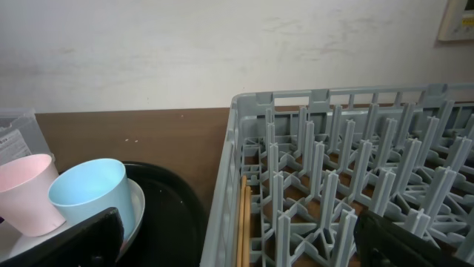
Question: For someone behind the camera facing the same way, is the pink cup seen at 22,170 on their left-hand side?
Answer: yes

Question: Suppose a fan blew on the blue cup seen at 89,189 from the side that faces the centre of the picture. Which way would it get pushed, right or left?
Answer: left

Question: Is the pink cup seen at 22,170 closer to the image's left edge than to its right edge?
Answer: yes

